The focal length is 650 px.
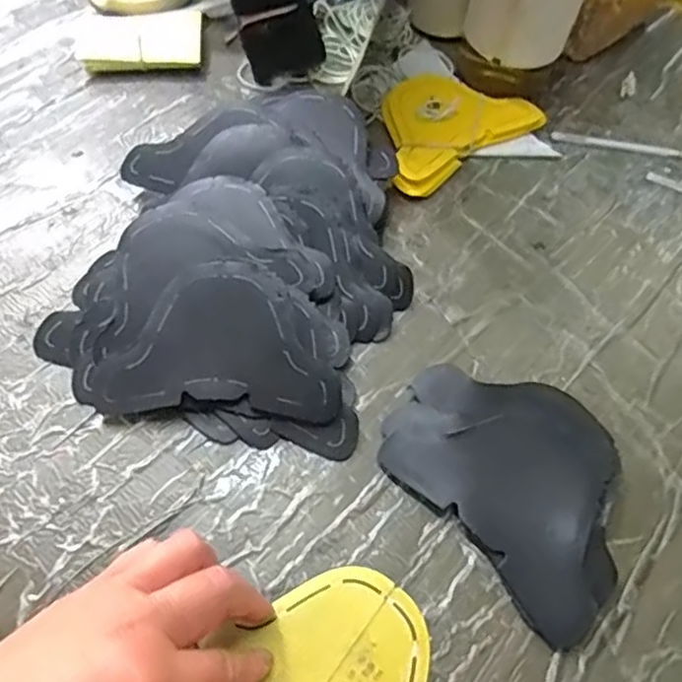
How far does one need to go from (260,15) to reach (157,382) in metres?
0.283

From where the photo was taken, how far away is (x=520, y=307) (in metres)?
0.430

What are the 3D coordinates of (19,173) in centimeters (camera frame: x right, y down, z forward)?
(-22.6, -11.7, 45.8)

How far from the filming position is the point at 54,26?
20.99 inches

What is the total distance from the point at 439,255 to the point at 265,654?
0.270 m

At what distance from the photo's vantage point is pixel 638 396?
402 mm

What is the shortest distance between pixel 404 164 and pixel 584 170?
0.142 metres

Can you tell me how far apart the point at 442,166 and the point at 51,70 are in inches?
12.31

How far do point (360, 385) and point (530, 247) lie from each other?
16.4cm

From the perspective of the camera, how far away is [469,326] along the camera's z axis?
0.420 meters

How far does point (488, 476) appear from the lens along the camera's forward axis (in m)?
0.356

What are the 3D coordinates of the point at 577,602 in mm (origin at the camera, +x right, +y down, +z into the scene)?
(119, 132, 327)

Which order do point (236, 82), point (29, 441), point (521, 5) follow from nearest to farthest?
point (29, 441)
point (521, 5)
point (236, 82)

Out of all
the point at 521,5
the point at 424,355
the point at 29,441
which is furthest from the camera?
the point at 521,5

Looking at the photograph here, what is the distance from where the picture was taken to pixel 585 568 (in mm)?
334

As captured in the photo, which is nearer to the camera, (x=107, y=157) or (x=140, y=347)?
(x=140, y=347)

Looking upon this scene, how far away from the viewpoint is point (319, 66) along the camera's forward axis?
0.522 m

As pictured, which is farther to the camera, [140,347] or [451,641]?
[140,347]

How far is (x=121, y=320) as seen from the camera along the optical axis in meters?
0.382

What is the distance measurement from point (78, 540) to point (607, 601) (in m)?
0.275

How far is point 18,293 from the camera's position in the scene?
40.7cm

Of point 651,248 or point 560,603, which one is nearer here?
point 560,603

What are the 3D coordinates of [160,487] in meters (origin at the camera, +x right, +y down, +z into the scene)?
(-0.098, 0.079, 0.354)
